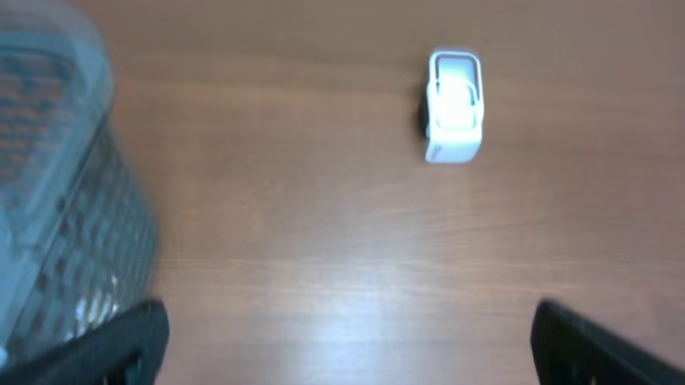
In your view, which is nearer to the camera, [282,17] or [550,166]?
[282,17]

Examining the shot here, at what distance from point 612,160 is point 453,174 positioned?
32.7cm

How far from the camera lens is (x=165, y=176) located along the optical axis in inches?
20.83

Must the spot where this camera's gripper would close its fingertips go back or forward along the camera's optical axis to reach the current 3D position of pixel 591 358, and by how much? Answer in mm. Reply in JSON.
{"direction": "back", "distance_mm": 26}

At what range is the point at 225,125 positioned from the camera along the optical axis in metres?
0.596

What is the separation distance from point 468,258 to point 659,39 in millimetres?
514

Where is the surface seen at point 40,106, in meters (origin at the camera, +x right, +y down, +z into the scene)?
(-0.276, -0.079, 0.311)

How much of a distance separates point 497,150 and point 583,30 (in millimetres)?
238

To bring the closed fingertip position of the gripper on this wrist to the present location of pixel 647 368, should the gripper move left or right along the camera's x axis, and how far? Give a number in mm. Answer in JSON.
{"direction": "right", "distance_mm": 53}

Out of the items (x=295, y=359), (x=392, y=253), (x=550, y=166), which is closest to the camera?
(x=295, y=359)

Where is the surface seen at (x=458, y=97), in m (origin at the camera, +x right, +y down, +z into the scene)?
(0.188, -0.159, 0.574)

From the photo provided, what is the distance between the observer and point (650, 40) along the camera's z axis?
59.2cm

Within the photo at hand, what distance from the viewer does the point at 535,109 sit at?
2.302 ft

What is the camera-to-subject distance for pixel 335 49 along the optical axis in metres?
0.612

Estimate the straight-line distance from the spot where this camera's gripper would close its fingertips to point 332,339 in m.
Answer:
0.368

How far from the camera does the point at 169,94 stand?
2.034 ft

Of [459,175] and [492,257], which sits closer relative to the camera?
[492,257]

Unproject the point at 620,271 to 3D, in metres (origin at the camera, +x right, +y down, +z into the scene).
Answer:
(0.421, 0.118, 0.525)

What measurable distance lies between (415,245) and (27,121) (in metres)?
0.469

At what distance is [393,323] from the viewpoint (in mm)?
450

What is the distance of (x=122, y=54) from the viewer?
620 millimetres

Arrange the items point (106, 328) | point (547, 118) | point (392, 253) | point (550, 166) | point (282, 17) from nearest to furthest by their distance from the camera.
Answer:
point (106, 328), point (392, 253), point (282, 17), point (550, 166), point (547, 118)

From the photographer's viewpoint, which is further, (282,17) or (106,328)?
(282,17)

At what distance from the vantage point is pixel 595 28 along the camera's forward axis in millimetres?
574

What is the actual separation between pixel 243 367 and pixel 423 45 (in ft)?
1.854

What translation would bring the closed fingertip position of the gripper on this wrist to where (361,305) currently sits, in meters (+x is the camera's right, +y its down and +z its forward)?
(0.023, 0.113, 0.362)

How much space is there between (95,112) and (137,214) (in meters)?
0.186
